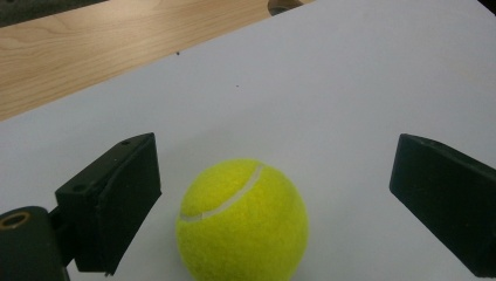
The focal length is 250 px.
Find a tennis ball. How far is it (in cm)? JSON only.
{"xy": [241, 223], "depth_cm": 10.1}
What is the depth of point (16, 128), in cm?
16.5
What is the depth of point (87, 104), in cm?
17.9
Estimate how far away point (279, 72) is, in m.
0.223
